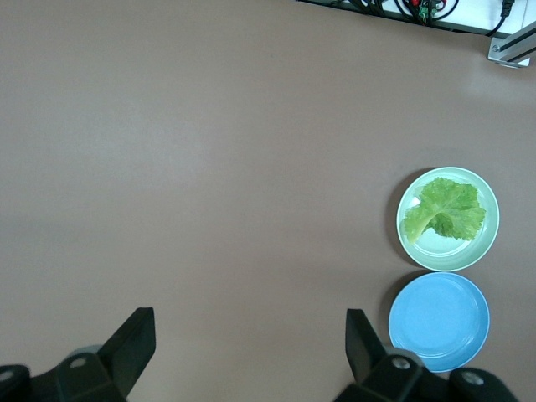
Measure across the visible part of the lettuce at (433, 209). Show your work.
Physical size ≈ 14.3 cm
Edges: (406, 211), (481, 207)
Apparent size = sqrt((481 - 406)^2 + (211 - 207)^2) = 75 px
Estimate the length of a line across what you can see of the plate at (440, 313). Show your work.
Physical size ≈ 19.3 cm
Edges: (400, 292), (481, 346)
Apparent size = sqrt((481 - 400)^2 + (346 - 292)^2) = 97 px
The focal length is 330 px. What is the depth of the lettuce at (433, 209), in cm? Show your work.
Depth = focal length * physical size / apparent size = 330 * 14.3 / 75 = 62.9 cm
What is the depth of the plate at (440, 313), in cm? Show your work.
Depth = focal length * physical size / apparent size = 330 * 19.3 / 97 = 65.7 cm
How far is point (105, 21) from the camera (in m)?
0.588
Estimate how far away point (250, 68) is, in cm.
60.2
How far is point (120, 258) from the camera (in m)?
0.615
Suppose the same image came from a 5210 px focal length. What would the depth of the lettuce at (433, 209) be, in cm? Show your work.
Depth = focal length * physical size / apparent size = 5210 * 14.3 / 75 = 993.4 cm
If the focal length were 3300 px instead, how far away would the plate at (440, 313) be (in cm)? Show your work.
Depth = focal length * physical size / apparent size = 3300 * 19.3 / 97 = 656.6 cm
